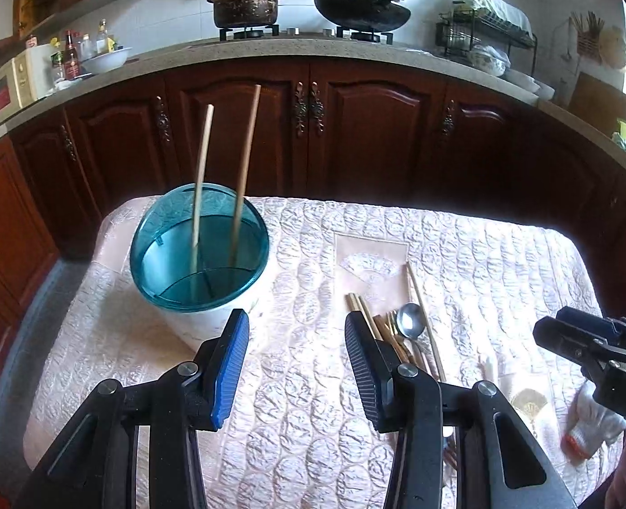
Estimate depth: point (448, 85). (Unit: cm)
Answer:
62.2 cm
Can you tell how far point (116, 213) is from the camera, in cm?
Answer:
37.0 cm
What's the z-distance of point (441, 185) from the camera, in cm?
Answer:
85.6 cm
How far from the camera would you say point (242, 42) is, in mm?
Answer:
516 mm
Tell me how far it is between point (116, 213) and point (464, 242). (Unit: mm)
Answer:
546 mm
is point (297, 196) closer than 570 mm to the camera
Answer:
No
